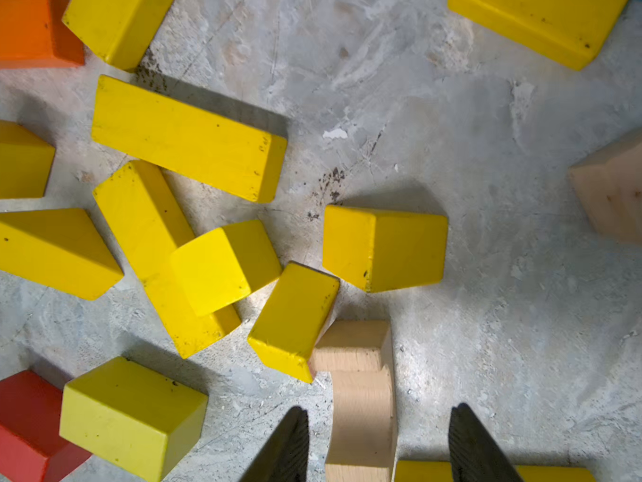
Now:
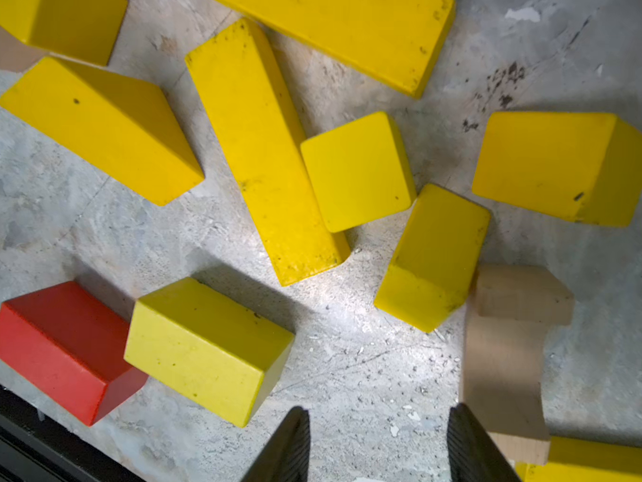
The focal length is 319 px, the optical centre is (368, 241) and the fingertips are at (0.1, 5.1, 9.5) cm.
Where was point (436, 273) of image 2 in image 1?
[285, 339]
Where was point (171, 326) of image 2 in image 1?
[92, 403]
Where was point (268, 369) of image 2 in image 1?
[172, 431]
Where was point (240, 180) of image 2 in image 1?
[142, 279]
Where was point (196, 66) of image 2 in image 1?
[101, 198]
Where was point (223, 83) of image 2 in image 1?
[121, 208]
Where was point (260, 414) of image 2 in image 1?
[188, 470]
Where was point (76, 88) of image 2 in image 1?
[5, 230]
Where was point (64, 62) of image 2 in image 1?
out of view
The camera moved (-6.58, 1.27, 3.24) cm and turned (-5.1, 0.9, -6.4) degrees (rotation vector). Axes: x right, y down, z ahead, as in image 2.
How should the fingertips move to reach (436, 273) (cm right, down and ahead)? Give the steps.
Same point in image 1: (285, 339)
Lens distortion: small
Corrected for the turn = (285, 339) rotated by (5.1, -0.9, 6.4) degrees = (273, 299)
Parallax in x = 273 - 436 = -163 px
Pixels from centre = 273 - 368 = -95 px
Depth = (focal length × move right - pixels from centre × move ahead) / parallax = (319 × (-6.58) - (-95) × 3.24) / (-163) = (-2099.02 - (-307.8)) / (-163) = -1791.22 / (-163) = 11.0 cm
Right of the camera = (x - centre x) × depth / focal length = (436 - 368) × 11.0 / 319 = 2.3 cm
Down from the camera = (y - centre y) × depth / focal length = (273 - 241) × 11.0 / 319 = 1.1 cm
From the fingertips = (right, down, depth) - fingertips = (2.3, 1.1, 11.0) - (0.1, 5.1, 9.5) = (2.2, -4.0, 1.5) cm
Would the fingertips close on that exact spot? no
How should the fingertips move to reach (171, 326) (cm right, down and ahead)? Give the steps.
Same point in image 1: (92, 403)
Lens distortion: small
Corrected for the turn = (92, 403) rotated by (5.1, -0.9, 6.4) degrees = (79, 340)
Parallax in x = 79 - 171 = -92 px
Pixels from centre = 79 - 368 = -289 px
Depth = (focal length × move right - pixels from centre × move ahead) / parallax = (319 × (-6.58) - (-289) × 3.24) / (-92) = (-2099.02 - (-936.36)) / (-92) = -1162.66 / (-92) = 12.6 cm
Right of the camera ≈ -7.8 cm
Down from the camera ≈ 3.2 cm
From the fingertips = (right, down, depth) - fingertips = (-7.8, 3.2, 12.6) - (0.1, 5.1, 9.5) = (-7.9, -1.9, 3.1) cm
Would the fingertips close on that exact spot? no
